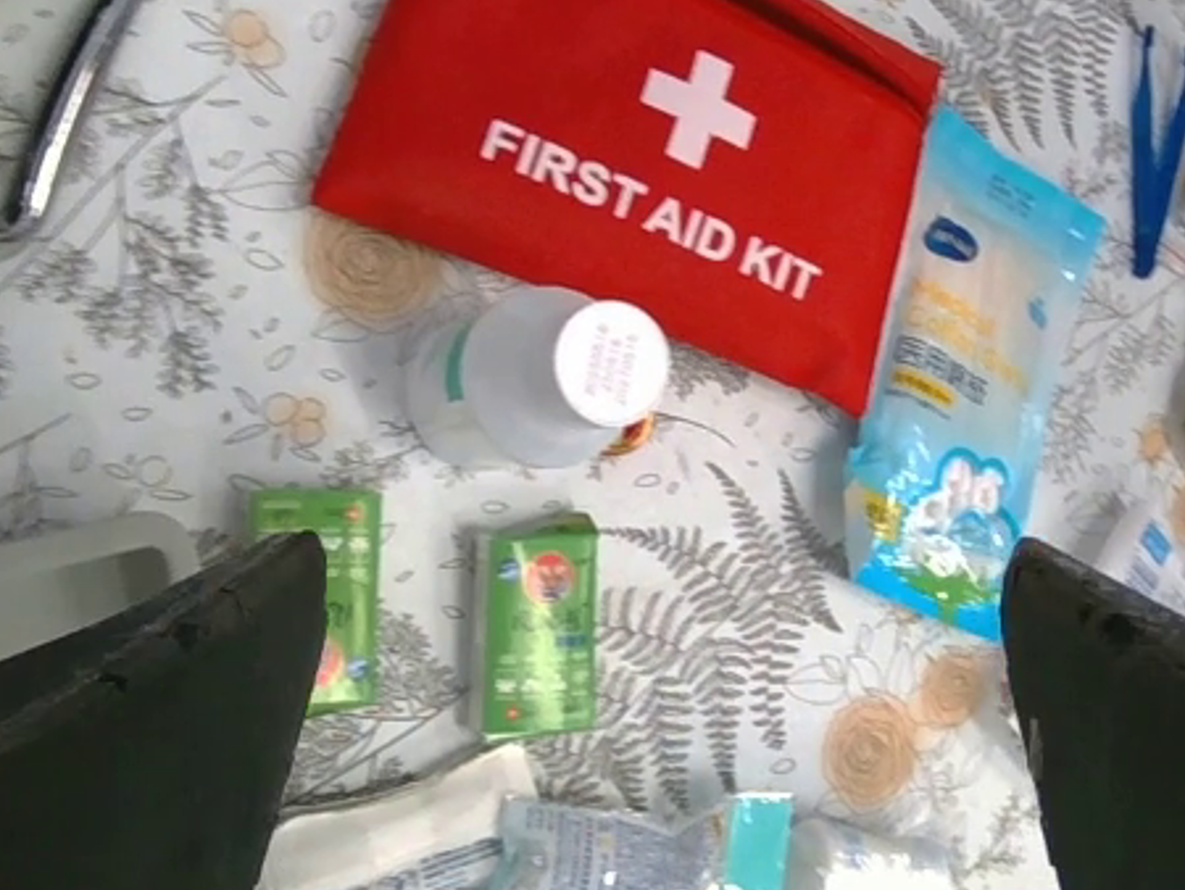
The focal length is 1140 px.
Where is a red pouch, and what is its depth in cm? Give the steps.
Position in the image: (628, 130)
Endpoints: (387, 2), (910, 204)
Apparent span = √((910 - 387)² + (204 - 2)²) = 561 px
Real span ≈ 18.2 cm
Depth = focal length × real span / apparent span = 1140 × 18.2 / 561 = 37.0 cm
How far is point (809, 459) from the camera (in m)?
0.39
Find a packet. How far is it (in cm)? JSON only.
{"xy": [946, 459], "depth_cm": 39.8}
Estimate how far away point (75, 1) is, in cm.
29.7
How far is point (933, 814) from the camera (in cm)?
41.0
